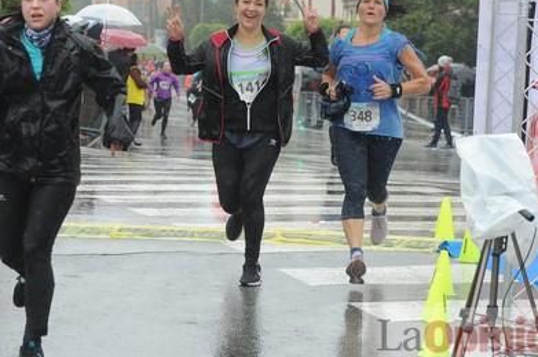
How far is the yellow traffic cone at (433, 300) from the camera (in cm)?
769.9
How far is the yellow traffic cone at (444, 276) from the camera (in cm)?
799.2
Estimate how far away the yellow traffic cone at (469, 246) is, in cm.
1077.3
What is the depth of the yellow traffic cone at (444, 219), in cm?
1214.1
